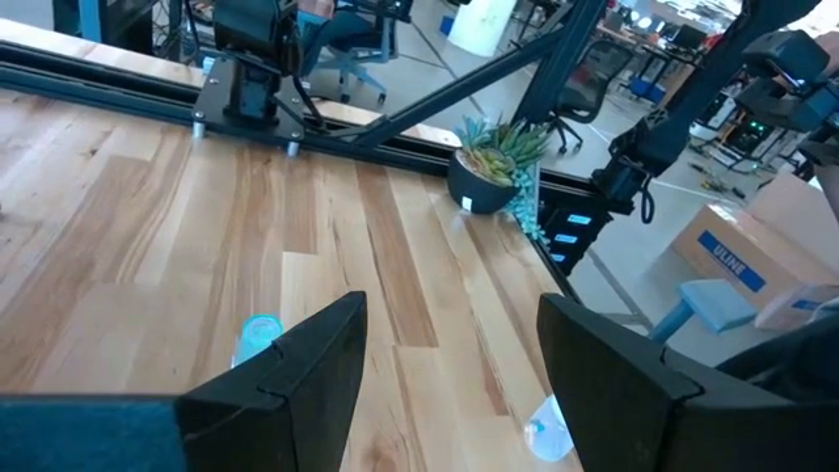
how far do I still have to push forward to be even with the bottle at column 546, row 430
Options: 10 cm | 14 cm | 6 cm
14 cm
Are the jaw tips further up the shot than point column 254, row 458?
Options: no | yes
yes
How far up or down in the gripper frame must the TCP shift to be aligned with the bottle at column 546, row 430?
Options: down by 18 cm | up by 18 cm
down by 18 cm
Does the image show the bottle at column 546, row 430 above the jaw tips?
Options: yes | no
no
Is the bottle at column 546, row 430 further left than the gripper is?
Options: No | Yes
No
